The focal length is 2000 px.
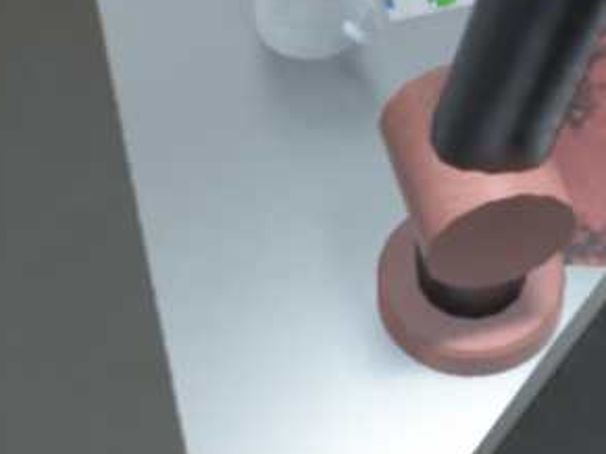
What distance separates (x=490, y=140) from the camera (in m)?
1.21

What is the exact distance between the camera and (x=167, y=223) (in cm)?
146.5

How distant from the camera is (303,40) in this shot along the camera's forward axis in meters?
1.52

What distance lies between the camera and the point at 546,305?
1.37 meters

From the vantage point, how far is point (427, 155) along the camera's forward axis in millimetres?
1255

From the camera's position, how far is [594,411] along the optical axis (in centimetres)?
95.0

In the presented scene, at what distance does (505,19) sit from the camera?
3.730 ft

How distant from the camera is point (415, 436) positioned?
136.0 cm

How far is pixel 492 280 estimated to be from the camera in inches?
51.05
